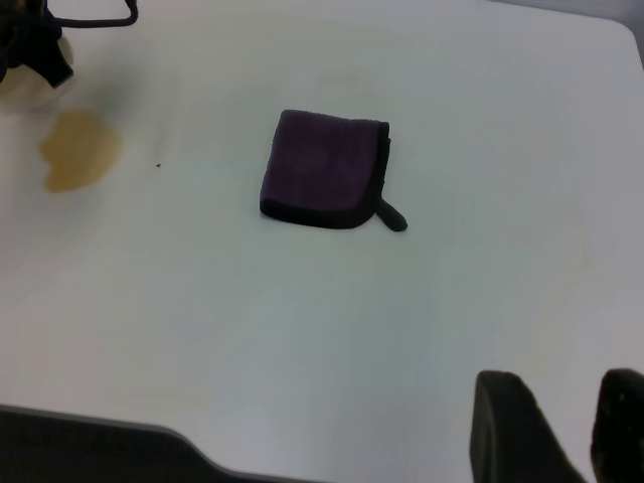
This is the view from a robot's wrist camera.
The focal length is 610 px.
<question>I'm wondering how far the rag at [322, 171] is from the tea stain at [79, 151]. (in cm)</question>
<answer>23.1 cm</answer>
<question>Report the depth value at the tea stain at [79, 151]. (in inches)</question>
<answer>The depth is 23.1 in.</answer>
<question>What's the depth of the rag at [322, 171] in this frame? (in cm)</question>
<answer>It's 57.8 cm away.</answer>
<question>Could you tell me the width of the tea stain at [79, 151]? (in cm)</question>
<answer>Roughly 7.4 cm.</answer>
